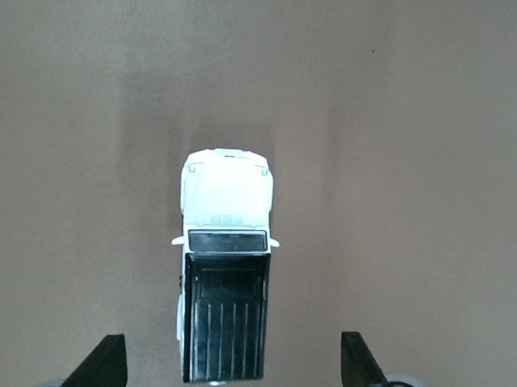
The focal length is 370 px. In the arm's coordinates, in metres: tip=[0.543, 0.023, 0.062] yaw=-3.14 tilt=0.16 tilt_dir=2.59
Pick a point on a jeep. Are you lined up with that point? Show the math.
Jeep: pixel (225, 285)
Where the gripper would land: (232, 315)
Error right in the picture ~ -0.003 m
Error up in the picture ~ 0.017 m
Picture right, in the arm's axes = (cos(yaw), sin(yaw)) = (cos(-3.14), sin(-3.14)) = (-1.000, -0.002)
Picture up, in the arm's axes = (-sin(yaw), cos(yaw)) = (0.002, -1.000)
Move = error right * picture right + error up * picture up = -0.003 * (-1.000, -0.002) + 0.017 * (0.002, -1.000) = (0.003, -0.017) m
New position = tip + move = (0.543, 0.023) + (0.003, -0.017) = (0.546, 0.006) m
Distance to move = sqrt(0.003**2 + (-0.017)**2) = 0.017 m
Lined up (within 0.02 m)? 0.017 < 0.02, so yes
